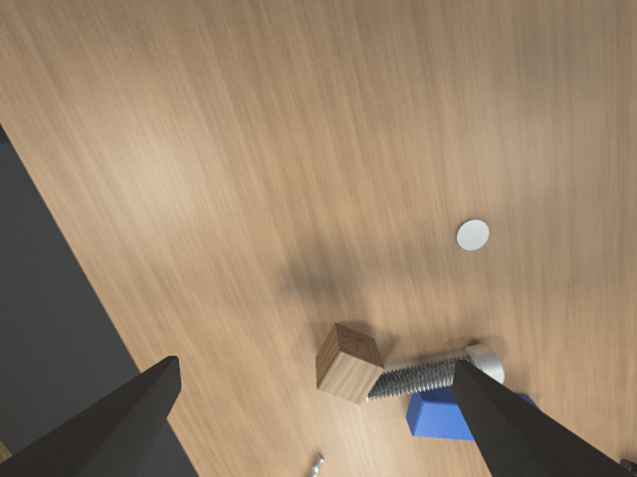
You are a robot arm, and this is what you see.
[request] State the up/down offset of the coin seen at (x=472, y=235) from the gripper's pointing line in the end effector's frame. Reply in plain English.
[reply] A correction of 38 millimetres up.
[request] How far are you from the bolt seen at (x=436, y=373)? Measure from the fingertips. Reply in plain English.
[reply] About 108 millimetres.
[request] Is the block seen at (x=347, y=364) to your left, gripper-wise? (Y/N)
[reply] N
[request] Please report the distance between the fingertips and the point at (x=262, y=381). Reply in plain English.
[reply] approx 104 millimetres
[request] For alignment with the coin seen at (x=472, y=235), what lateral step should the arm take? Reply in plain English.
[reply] Looks like 90 millimetres to the right.
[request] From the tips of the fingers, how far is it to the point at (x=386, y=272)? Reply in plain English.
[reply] I'd put it at 86 millimetres.
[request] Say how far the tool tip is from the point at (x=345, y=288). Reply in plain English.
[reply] About 75 millimetres from the point at (x=345, y=288).
